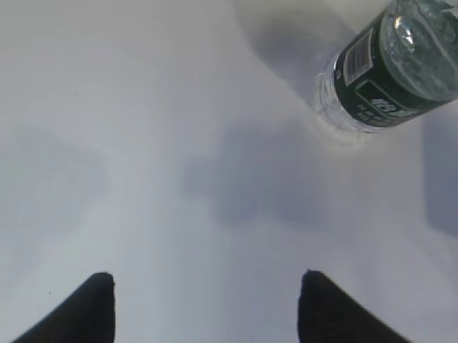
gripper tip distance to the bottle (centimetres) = 15.1
